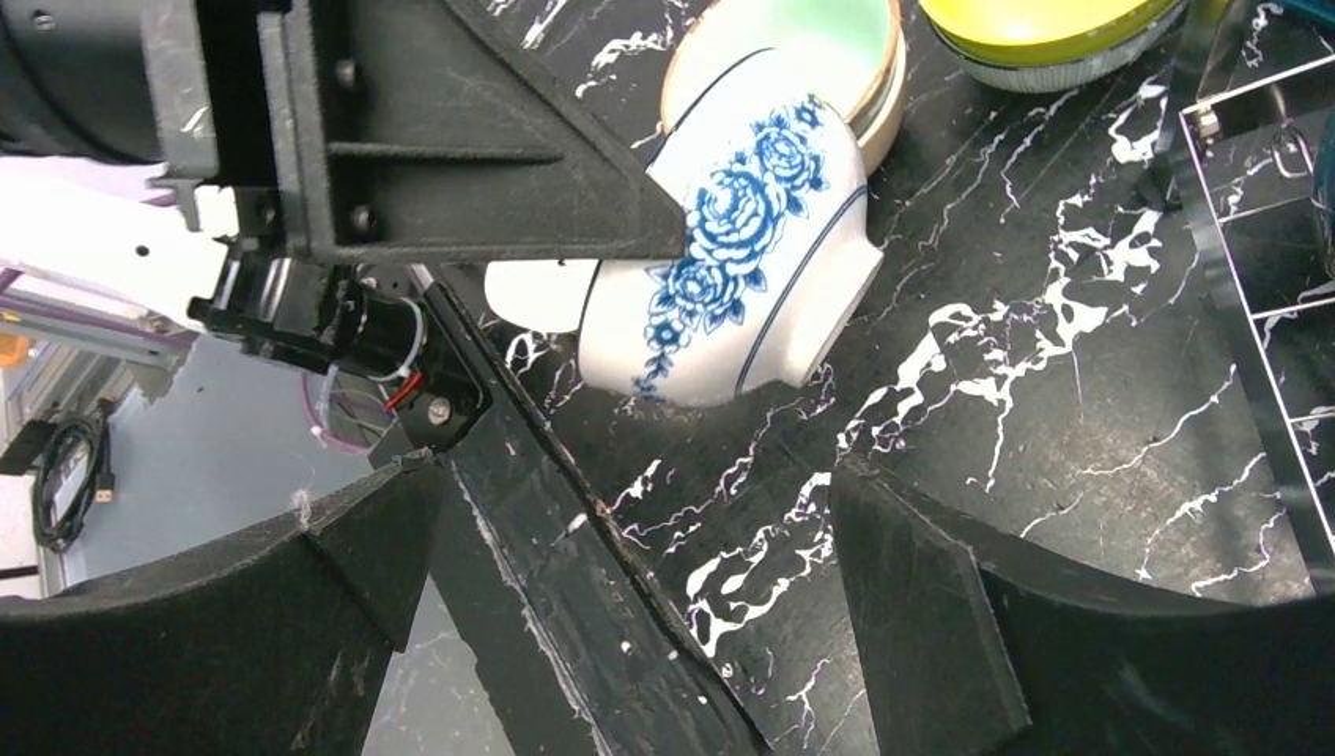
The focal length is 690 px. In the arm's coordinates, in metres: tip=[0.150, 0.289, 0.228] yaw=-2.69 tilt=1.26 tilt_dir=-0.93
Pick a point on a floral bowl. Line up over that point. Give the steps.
Floral bowl: at (715, 323)
Where the gripper would land: (875, 546)
Offset right in the picture ≈ 0.010 m (measured in the arm's xy plane; from this camera angle, the point appears left of the landing spot)
Offset up in the picture ≈ 0.039 m
Picture right, in the arm's axes = (cos(yaw), sin(yaw)) = (cos(-2.69), sin(-2.69)) = (-0.900, -0.436)
Picture up, in the arm's axes = (-sin(yaw), cos(yaw)) = (0.436, -0.900)
Move = offset right * picture right + offset up * picture up = 0.010 * (-0.900, -0.436) + 0.039 * (0.436, -0.900) = (0.008, -0.039) m
New position = tip + move = (0.150, 0.289) + (0.008, -0.039) = (0.158, 0.250) m
Distance to move = sqrt(0.008^2 + (-0.039)^2) = 0.040 m
Lined up before the move (within 0.02 m)? 0.040 >= 0.02, so no
